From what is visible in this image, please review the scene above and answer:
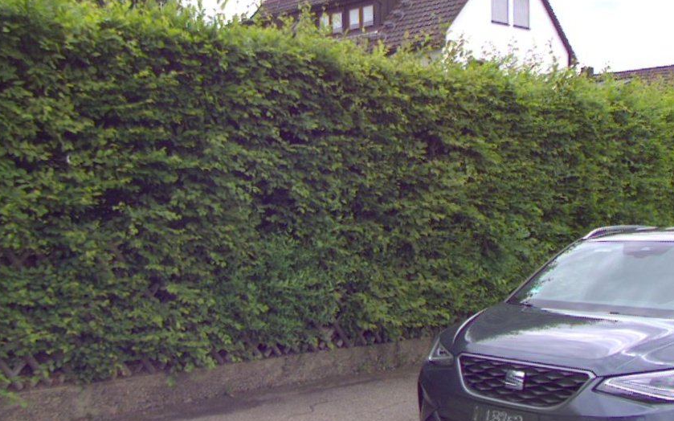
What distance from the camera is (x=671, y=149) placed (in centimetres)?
1184

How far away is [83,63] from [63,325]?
5.83 ft

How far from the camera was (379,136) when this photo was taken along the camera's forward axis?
735 cm

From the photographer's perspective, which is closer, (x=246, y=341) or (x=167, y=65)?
(x=167, y=65)

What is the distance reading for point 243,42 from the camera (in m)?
6.25

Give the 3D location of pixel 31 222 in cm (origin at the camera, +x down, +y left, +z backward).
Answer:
(8, 200, -503)

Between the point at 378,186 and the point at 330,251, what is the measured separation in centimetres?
74

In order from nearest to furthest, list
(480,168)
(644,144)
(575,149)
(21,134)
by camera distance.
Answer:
1. (21,134)
2. (480,168)
3. (575,149)
4. (644,144)

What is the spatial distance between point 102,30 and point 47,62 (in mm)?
466

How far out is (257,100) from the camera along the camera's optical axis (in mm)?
6164

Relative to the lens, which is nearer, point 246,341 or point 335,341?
point 246,341

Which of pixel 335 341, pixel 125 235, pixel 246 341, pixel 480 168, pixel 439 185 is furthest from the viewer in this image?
pixel 480 168

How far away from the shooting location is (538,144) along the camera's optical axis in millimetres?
9259

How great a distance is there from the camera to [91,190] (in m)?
5.32

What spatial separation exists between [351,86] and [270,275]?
177cm

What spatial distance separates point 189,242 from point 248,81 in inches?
50.6

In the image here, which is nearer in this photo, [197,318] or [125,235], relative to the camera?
[125,235]

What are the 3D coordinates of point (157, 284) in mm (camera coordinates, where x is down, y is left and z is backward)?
(545, 1364, -5919)

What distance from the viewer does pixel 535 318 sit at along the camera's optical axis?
15.6ft

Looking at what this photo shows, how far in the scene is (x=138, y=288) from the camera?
5706mm

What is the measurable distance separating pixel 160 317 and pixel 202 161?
3.82 feet

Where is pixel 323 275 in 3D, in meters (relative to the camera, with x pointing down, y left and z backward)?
(0.55, 0.13, -6.97)

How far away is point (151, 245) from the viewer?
5792 millimetres
